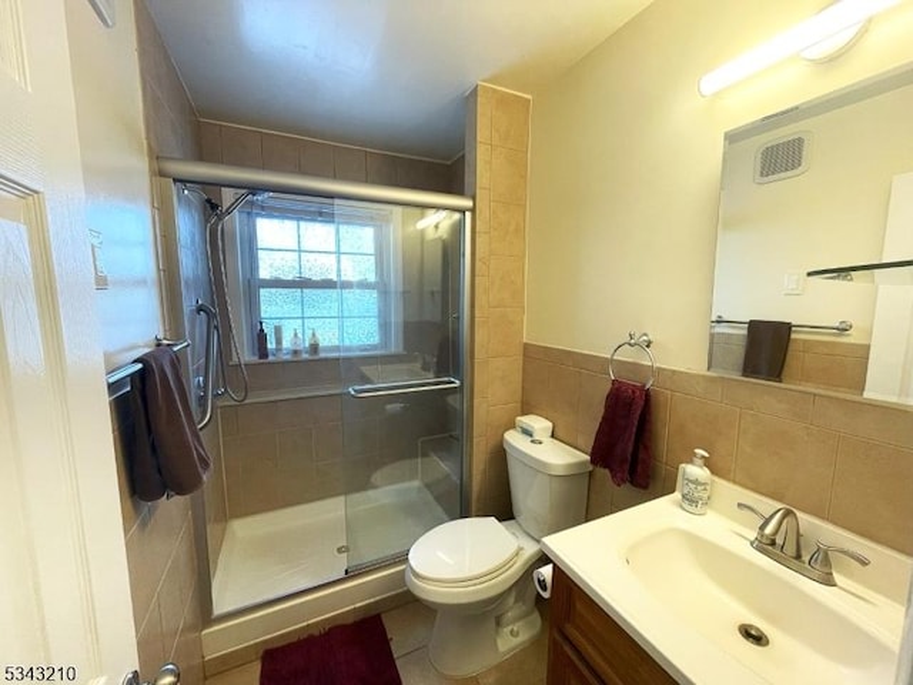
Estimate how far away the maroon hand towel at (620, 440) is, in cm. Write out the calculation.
Edge pixels: (633, 382), (617, 485)
Actual size ≈ 36.1 cm
Size in pixels = √((633 - 617)² + (485 - 382)²) = 104 px
Focal length ≈ 380 px
Distance from the camera = focal length × actual size / size in pixels = 380 × 36.1 / 104 = 131.9 cm
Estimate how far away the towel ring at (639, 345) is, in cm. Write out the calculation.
Edge pixels: (646, 332), (646, 388)
Actual size ≈ 19.5 cm
Size in pixels = 388 - 332 = 56 px
Distance from the camera = focal length × actual size / size in pixels = 380 × 19.5 / 56 = 132.3 cm
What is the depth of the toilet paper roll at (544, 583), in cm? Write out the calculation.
Edge pixels: (547, 563), (545, 599)
Actual size ≈ 9.4 cm
Size in pixels = √((547 - 545)² + (599 - 563)²) = 36 px
Distance from the camera = focal length × actual size / size in pixels = 380 × 9.4 / 36 = 99.2 cm
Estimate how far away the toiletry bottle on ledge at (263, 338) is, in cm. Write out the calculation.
Edge pixels: (261, 320), (263, 360)
Actual size ≈ 23.9 cm
Size in pixels = √((263 - 261)² + (360 - 320)²) = 40 px
Distance from the camera = focal length × actual size / size in pixels = 380 × 23.9 / 40 = 227.1 cm
